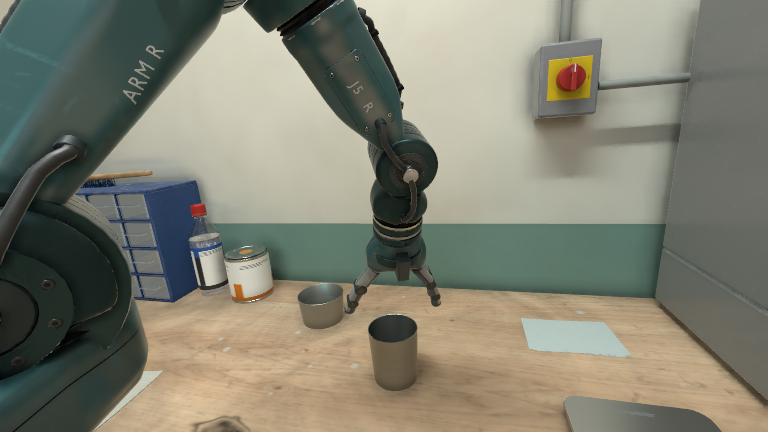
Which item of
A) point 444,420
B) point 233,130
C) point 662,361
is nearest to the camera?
point 444,420

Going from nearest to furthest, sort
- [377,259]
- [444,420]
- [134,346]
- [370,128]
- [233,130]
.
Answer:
[134,346], [370,128], [377,259], [444,420], [233,130]

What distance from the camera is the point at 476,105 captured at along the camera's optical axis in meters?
0.706

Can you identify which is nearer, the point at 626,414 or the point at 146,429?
the point at 626,414

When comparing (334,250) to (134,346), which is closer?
(134,346)

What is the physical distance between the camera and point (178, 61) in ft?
0.580

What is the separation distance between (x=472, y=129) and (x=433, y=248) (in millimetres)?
297

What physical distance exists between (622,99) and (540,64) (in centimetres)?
19.0

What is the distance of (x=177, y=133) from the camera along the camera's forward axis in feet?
2.982

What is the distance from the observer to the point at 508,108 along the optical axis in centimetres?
69.3

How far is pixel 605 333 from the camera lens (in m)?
0.610

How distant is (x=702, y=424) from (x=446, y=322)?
386 mm

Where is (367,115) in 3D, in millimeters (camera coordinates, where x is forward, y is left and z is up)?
(280, 14, 87)

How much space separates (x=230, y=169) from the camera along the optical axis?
2.945 feet

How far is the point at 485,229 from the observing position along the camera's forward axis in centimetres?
76.9

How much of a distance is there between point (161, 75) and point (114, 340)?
0.142 metres

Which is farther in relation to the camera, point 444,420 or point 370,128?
point 444,420

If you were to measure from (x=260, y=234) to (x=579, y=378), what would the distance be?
2.641 ft

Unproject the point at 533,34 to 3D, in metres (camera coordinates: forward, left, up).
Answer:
(0.648, -0.298, 0.362)

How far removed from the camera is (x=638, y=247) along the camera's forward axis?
27.55 inches

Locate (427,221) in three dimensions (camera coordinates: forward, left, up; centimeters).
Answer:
(80.0, -10.7, -1.4)

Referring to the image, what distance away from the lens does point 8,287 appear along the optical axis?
0.132 metres

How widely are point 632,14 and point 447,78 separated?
1.139 feet
